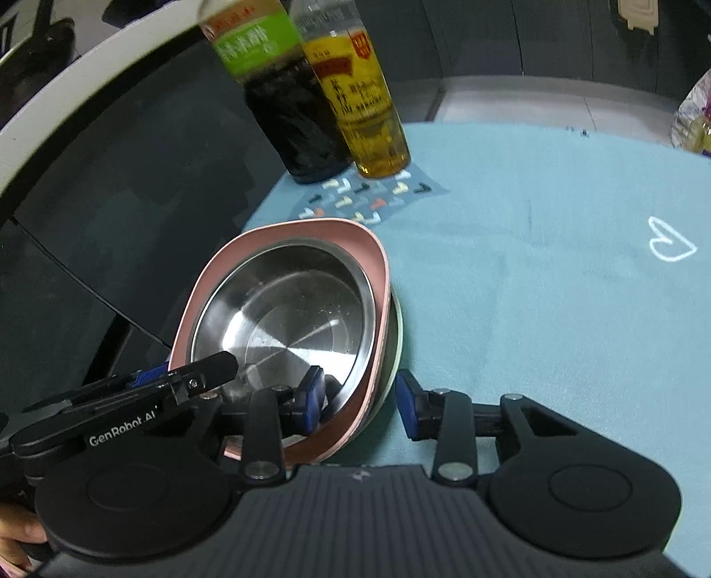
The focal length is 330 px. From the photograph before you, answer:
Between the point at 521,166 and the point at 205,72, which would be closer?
the point at 521,166

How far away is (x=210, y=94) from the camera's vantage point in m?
0.370

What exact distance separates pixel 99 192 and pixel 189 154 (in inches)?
5.41

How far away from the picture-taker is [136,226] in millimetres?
323

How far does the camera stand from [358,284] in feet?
0.493

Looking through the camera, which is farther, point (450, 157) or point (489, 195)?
point (450, 157)

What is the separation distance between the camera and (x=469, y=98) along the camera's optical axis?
1.277m

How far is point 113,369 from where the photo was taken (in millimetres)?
314

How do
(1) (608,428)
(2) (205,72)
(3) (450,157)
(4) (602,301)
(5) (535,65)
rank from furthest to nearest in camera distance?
(5) (535,65)
(2) (205,72)
(3) (450,157)
(4) (602,301)
(1) (608,428)

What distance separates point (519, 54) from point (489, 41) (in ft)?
0.475

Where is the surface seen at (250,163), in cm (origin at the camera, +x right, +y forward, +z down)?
(-16.8, 47.0, -20.5)

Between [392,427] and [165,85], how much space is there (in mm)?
450

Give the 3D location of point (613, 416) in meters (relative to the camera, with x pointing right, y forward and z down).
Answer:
(0.137, 0.129, 0.065)

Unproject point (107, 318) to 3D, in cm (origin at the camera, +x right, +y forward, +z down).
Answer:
(-29.2, 30.4, 2.6)

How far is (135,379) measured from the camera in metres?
0.171

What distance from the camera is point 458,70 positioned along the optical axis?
1.228 metres

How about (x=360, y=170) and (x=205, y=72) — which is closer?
(x=360, y=170)

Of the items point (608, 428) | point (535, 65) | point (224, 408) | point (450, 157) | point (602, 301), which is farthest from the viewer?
point (535, 65)

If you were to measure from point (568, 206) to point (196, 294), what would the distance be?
26.9cm

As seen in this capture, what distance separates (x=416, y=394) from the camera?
0.103m

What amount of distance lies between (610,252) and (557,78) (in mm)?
1458

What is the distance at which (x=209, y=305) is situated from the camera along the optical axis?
0.184 meters
